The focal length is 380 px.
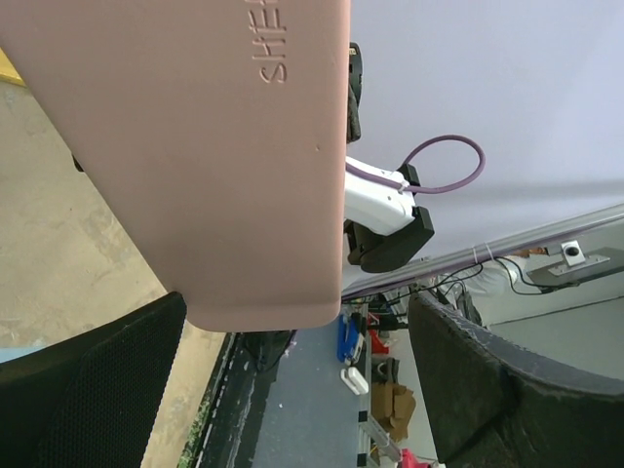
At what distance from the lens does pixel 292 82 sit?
87 millimetres

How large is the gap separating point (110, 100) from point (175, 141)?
0.016 metres

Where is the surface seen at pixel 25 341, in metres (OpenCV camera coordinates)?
(-0.299, 0.107, 0.386)

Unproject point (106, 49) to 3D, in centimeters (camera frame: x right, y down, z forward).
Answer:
(-4.6, -4.1, 8.2)

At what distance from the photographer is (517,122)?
771mm

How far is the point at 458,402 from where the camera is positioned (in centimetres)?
9.8

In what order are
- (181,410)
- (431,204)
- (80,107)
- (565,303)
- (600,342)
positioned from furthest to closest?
(565,303) → (600,342) → (431,204) → (181,410) → (80,107)

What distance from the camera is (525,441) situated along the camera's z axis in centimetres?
6.8

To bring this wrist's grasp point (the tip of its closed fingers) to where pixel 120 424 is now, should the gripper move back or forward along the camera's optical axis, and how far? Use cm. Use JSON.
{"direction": "back", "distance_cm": 5.0}

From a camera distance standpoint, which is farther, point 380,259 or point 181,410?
point 181,410

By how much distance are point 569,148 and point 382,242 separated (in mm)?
592

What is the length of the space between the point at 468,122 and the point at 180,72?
31.50 inches

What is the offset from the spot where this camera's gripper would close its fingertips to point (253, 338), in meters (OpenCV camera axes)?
(-0.111, 0.167, 0.568)

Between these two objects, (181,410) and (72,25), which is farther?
(181,410)

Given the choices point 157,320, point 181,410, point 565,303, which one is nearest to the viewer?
point 157,320

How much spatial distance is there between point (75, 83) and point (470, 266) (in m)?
1.001

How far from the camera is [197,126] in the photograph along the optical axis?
9.1 centimetres

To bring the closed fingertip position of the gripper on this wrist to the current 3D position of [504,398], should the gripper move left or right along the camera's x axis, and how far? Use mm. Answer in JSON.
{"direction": "right", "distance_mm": 46}

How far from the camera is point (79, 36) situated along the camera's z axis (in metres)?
0.079

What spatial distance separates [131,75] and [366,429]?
1116mm

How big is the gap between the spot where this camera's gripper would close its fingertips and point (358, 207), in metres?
0.271

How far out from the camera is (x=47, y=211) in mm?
448

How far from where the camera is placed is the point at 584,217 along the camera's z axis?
877 millimetres

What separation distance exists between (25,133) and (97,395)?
19.77 inches

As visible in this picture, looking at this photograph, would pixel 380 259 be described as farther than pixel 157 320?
Yes

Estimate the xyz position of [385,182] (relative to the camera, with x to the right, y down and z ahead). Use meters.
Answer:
(0.075, -0.060, 0.418)

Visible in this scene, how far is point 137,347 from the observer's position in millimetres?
107
